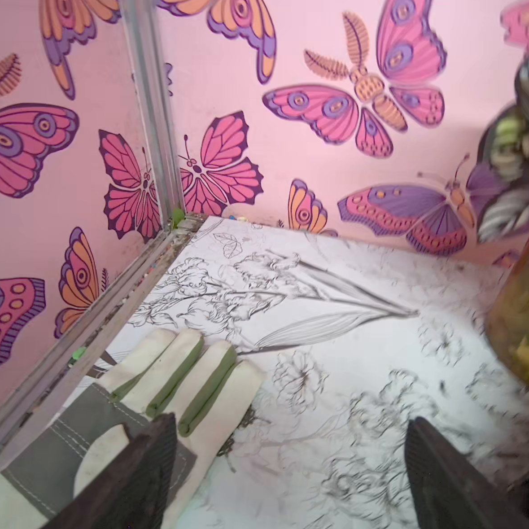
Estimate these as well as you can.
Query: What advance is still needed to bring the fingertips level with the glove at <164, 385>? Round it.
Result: The glove at <164, 385> is 6 in ahead.
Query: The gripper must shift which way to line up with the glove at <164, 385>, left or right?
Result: From what I can see, left.
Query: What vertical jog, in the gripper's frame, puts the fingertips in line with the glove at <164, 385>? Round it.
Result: Move 5 in down.
